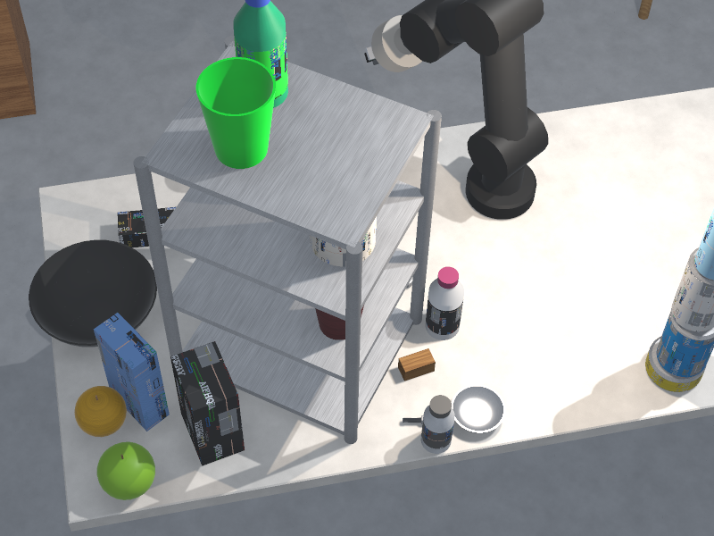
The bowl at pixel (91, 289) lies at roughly 2.08 m from the camera.
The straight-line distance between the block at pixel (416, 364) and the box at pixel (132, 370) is 0.43 m.
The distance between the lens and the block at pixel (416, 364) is 1.98 m.
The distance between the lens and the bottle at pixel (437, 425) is 1.87 m.
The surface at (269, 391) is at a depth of 1.97 m.
